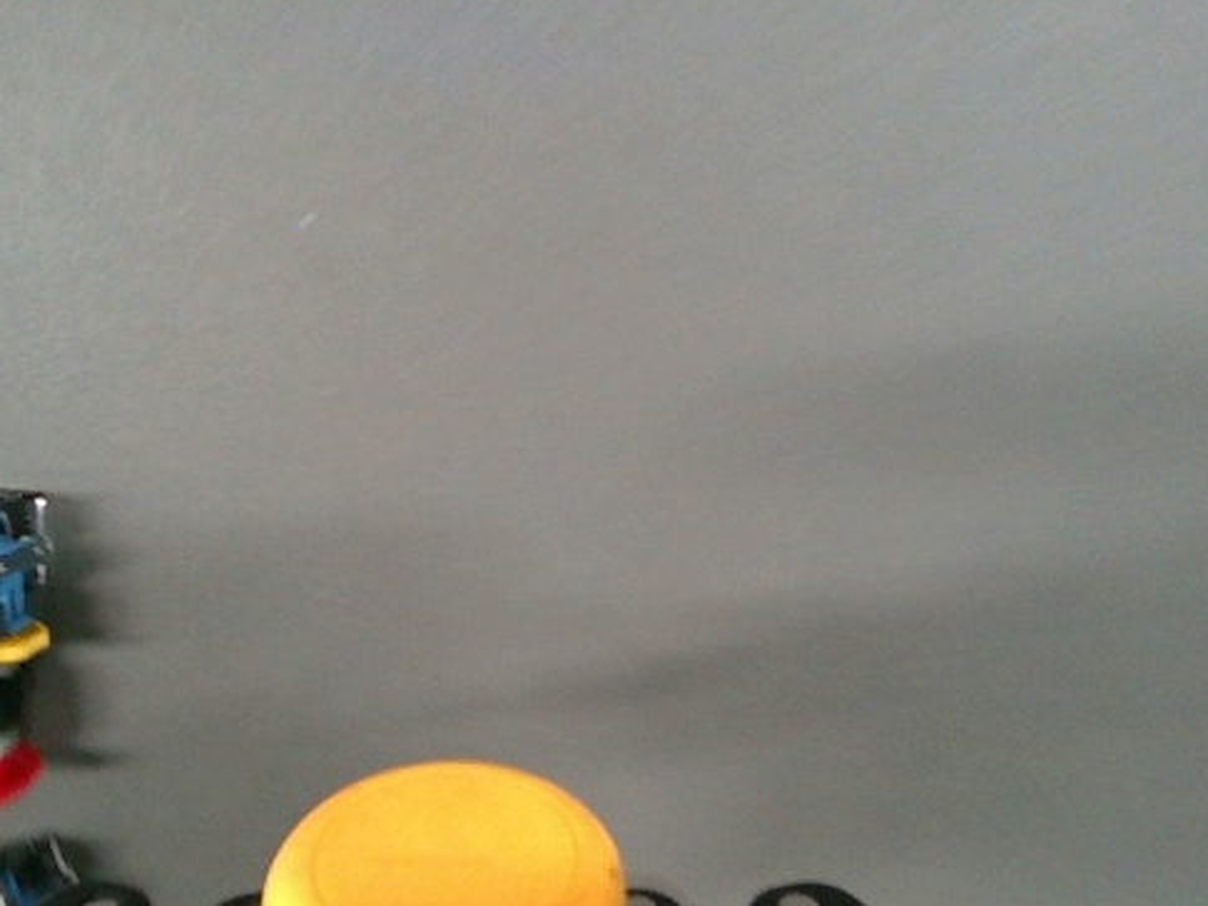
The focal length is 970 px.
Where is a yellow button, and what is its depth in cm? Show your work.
Location: (444, 902)
Edge pixels: (262, 902), (623, 902)
Apparent span = 623 - 262 = 361 px
True span ≈ 4.0 cm
Distance from the camera = focal length × true span / apparent span = 970 × 4.0 / 361 = 10.7 cm
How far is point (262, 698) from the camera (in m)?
0.262
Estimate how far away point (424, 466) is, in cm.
24.5
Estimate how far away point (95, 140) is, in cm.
22.7
